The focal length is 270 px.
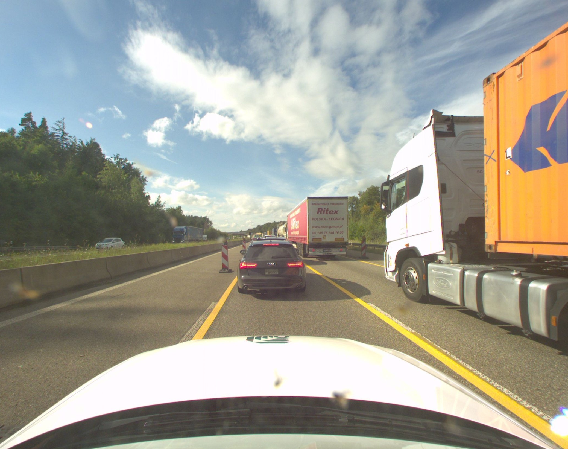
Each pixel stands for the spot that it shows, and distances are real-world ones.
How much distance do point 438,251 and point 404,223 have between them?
54.1 inches

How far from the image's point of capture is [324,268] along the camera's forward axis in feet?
42.4

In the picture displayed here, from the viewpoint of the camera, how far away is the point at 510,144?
392 cm

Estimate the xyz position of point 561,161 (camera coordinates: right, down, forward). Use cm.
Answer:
(310, -69, 326)

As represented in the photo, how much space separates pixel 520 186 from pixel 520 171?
194 mm

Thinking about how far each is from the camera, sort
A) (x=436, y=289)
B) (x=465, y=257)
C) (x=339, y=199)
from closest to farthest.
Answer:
(x=436, y=289)
(x=465, y=257)
(x=339, y=199)

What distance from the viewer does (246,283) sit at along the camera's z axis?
6366mm

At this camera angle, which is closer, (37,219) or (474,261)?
(474,261)

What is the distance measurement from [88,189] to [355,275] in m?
51.0

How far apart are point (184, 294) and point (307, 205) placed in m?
10.6

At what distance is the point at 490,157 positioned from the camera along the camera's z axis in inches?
165

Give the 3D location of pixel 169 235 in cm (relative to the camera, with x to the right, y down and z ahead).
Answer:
(-3332, 323, 7396)

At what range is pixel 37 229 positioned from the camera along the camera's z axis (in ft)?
99.8

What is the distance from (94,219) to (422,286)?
4827 cm

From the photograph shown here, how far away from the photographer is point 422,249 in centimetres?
582

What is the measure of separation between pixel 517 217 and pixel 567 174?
72 centimetres

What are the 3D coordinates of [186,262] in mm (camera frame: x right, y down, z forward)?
(-6207, 2365, 16122)

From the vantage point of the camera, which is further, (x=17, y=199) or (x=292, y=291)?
(x=17, y=199)

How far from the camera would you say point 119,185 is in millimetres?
47150

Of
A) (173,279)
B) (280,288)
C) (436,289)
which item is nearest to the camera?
(436,289)

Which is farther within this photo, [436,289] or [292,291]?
[292,291]

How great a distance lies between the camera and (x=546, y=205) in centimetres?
346

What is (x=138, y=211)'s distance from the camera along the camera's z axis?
52.9 meters
